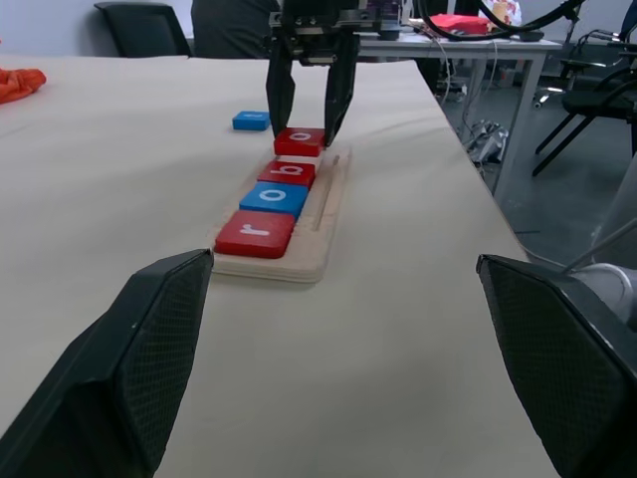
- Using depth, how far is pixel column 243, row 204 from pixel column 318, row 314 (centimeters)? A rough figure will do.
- 8 centimeters
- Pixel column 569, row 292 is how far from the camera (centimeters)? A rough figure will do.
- 7 centimeters
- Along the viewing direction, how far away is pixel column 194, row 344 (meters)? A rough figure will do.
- 0.09 meters
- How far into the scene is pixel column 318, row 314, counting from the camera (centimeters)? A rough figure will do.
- 15 centimeters
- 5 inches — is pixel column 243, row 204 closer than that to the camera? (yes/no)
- no
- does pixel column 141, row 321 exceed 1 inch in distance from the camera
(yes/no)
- yes
